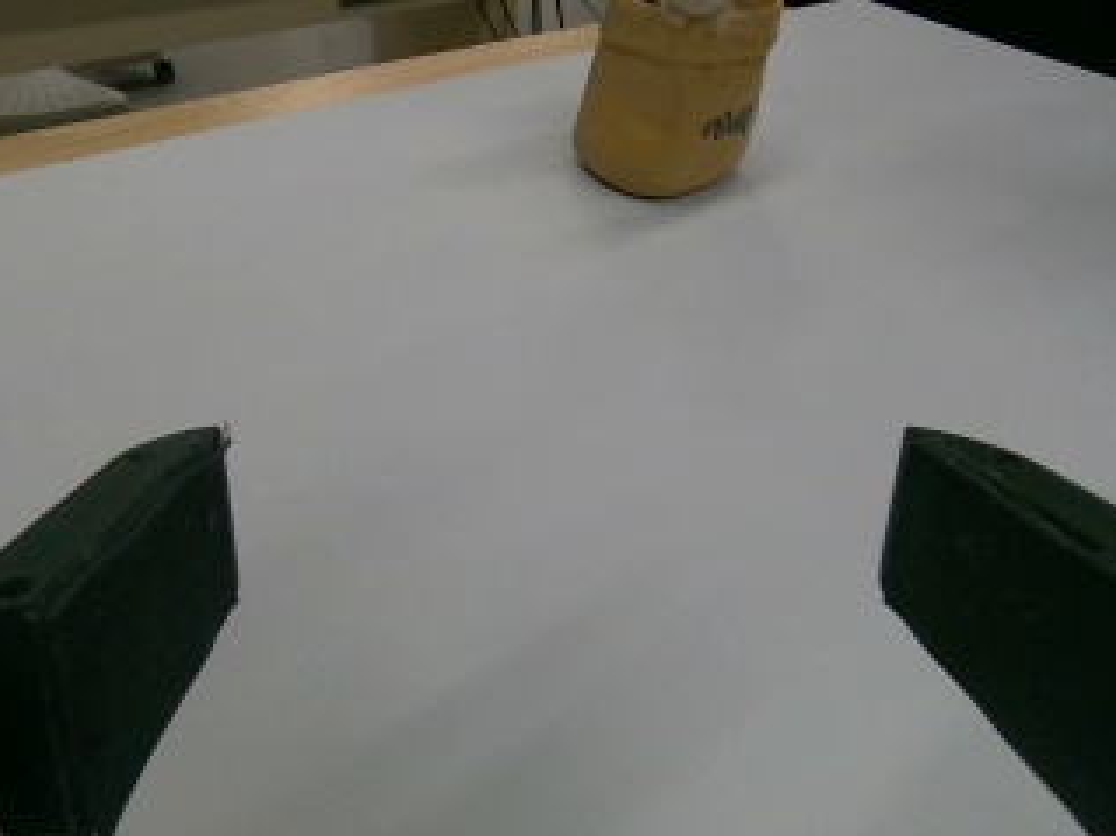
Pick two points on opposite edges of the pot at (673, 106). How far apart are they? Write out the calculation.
Real span ~ 7.8 cm
Opposite edges: (588, 70), (758, 111)
Apparent span = sqrt((758 - 588)**2 + (111 - 70)**2) = 175 px
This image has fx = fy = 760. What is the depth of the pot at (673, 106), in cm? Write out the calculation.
Depth = focal length * real span / apparent span = 760 * 7.8 / 175 = 33.9 cm
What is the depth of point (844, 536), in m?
0.210
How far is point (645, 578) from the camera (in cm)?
19.7
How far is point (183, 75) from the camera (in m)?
2.040
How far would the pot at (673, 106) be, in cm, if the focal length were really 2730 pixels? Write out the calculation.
Depth = focal length * real span / apparent span = 2730 * 7.8 / 175 = 121.7 cm
